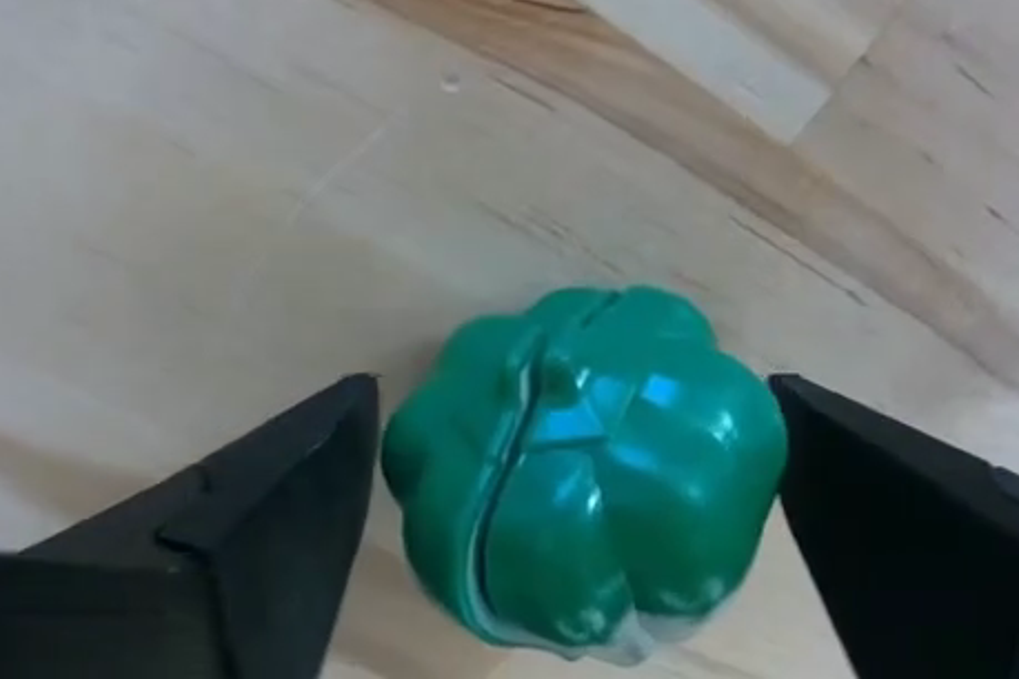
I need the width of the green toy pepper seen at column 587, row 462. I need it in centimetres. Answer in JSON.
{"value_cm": 4.5}

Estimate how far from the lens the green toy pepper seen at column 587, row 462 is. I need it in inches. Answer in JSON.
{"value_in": 3.1}

